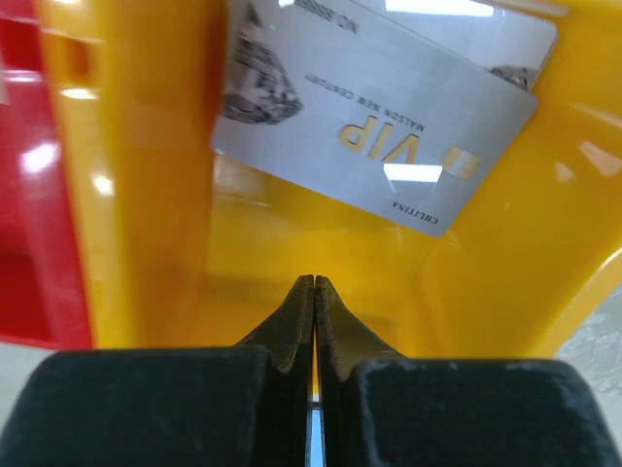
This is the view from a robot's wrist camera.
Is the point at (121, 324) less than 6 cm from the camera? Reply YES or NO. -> NO
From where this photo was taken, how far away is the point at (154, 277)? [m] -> 0.105 m
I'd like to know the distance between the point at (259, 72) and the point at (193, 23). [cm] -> 2.2 cm
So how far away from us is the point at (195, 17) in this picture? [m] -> 0.090 m
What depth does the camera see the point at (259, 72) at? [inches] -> 4.2 in
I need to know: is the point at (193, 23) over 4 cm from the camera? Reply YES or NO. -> YES
